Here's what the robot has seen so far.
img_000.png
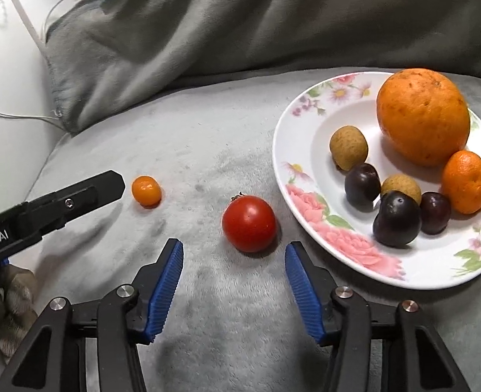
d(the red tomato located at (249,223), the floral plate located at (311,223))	3.4 cm
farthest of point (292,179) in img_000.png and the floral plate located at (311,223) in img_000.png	point (292,179) in img_000.png
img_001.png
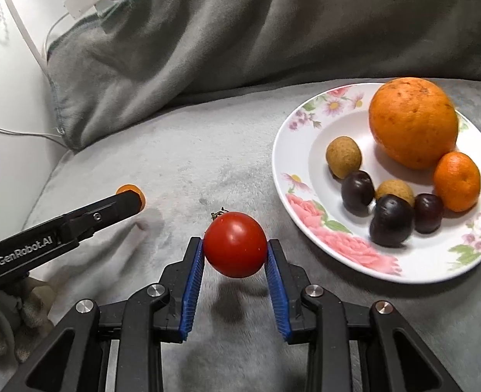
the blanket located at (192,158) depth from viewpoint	23.2 cm
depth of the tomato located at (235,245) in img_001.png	10.4 cm
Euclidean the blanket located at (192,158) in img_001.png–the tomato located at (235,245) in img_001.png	14.8 cm
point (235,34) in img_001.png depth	22.3 cm
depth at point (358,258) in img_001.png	10.1 cm
